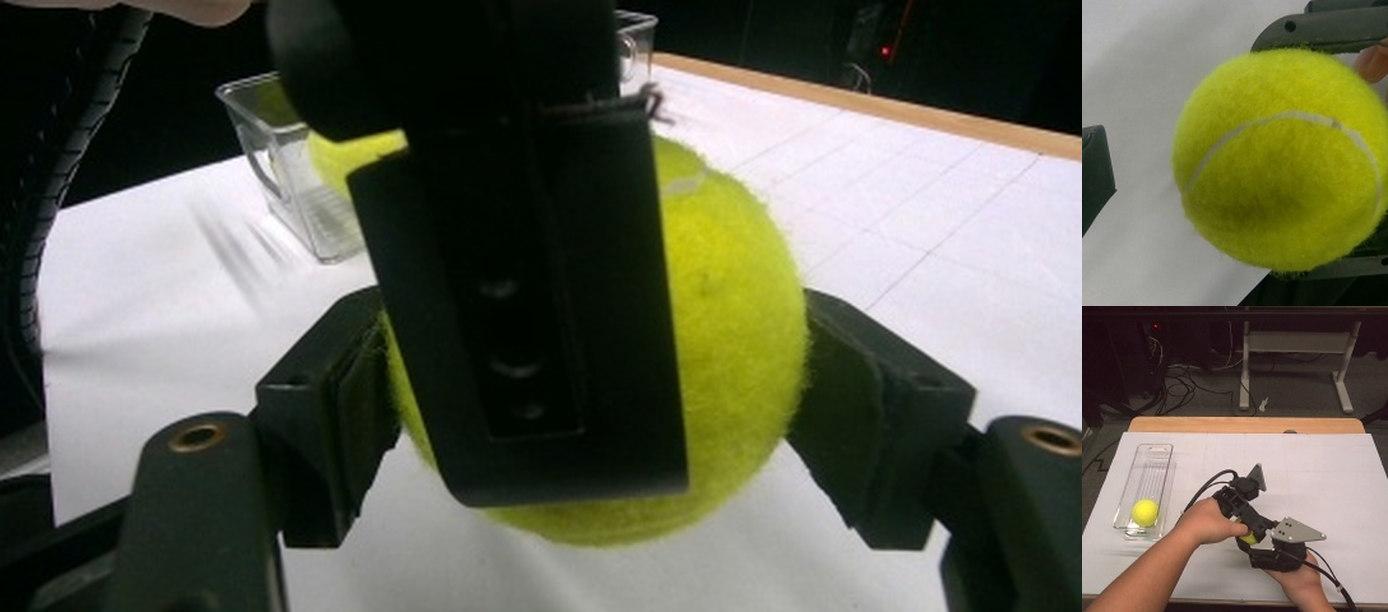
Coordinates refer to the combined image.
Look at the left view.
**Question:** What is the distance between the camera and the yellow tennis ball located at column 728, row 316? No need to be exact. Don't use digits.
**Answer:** six centimetres

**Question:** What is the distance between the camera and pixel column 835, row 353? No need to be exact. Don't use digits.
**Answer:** eight centimetres

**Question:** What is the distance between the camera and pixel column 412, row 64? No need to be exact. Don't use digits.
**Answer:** four centimetres

